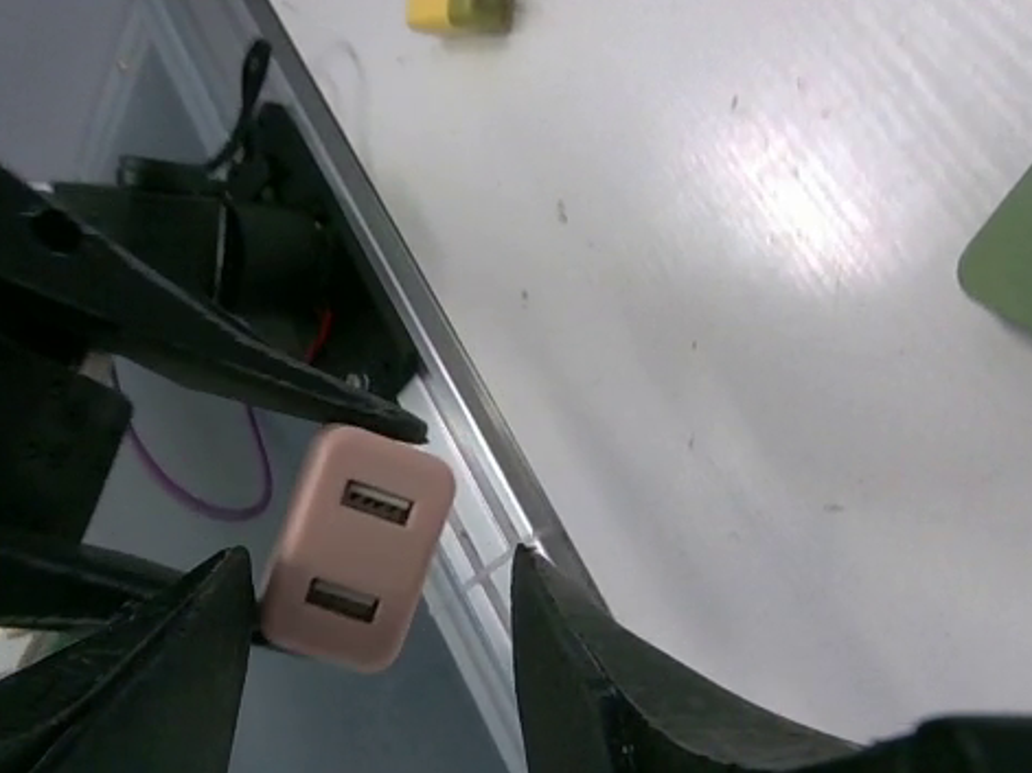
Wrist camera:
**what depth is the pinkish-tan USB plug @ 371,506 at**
roughly 14.9 cm

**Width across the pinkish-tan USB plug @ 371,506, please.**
roughly 2.6 cm

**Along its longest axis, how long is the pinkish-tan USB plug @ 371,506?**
roughly 4.1 cm

